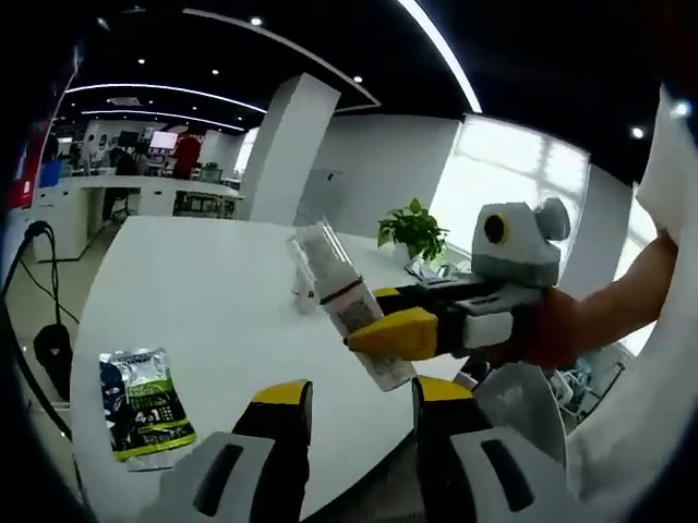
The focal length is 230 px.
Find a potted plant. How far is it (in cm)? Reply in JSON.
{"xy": [411, 229], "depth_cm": 115.3}
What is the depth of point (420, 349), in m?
0.110
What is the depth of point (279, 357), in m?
0.330
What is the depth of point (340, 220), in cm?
318.5
